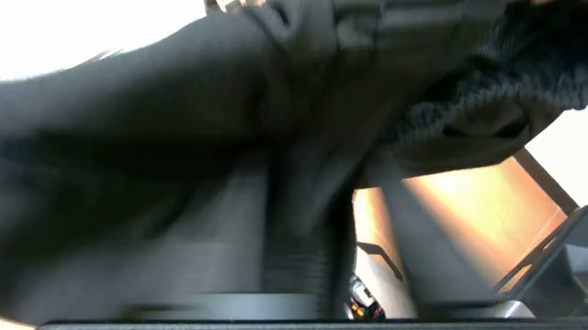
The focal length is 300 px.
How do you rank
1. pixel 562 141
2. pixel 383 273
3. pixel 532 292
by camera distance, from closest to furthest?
pixel 532 292, pixel 383 273, pixel 562 141

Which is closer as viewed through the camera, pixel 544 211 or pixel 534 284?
pixel 534 284

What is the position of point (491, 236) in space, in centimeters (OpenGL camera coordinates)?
(94.7, -33.8, -139.4)

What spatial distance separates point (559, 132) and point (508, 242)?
54.1 centimetres

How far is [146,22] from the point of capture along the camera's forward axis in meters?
1.269

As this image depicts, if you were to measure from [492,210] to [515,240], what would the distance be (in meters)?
0.177

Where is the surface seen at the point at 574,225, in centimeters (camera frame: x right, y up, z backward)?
(43.2, -9.1, -44.8)

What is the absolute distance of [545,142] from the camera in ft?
4.384

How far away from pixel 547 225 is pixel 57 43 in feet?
7.412

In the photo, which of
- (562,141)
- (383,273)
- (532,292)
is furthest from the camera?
(562,141)

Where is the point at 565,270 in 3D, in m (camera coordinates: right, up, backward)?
(0.385, -0.148, -0.412)

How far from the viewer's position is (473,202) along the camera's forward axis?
142.2 cm

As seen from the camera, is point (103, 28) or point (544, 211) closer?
point (103, 28)

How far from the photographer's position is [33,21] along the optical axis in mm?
960

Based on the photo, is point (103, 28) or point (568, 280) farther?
point (103, 28)

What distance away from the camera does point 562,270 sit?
0.412 metres

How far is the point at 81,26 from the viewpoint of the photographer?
1085mm

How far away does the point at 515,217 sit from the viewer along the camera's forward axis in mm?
1436

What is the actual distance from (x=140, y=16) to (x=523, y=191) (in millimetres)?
1956

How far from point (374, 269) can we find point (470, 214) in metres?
0.705

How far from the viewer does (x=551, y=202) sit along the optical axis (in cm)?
148.0

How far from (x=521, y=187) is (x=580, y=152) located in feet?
0.946

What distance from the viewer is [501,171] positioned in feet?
4.836
